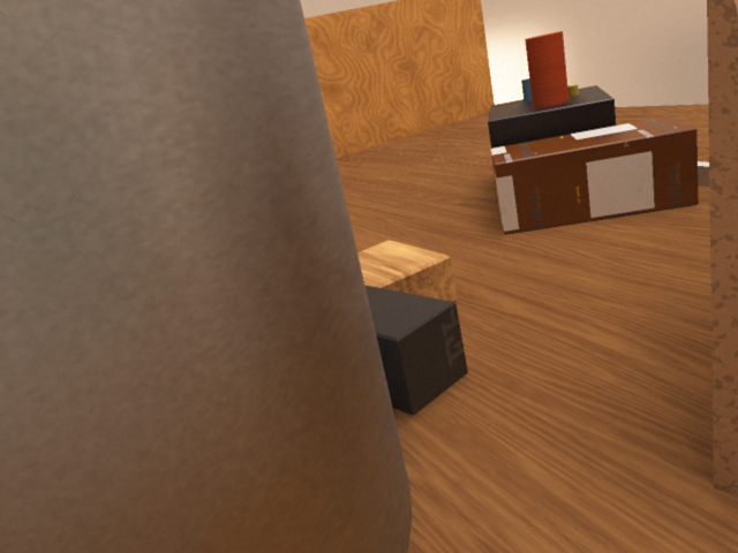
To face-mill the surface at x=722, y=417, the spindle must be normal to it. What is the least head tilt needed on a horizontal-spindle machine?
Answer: approximately 0°
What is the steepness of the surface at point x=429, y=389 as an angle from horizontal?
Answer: approximately 90°
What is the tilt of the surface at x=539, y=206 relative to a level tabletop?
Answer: approximately 90°
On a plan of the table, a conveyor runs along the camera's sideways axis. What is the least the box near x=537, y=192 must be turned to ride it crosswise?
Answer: approximately 78°
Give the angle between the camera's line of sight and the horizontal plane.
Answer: approximately 20°
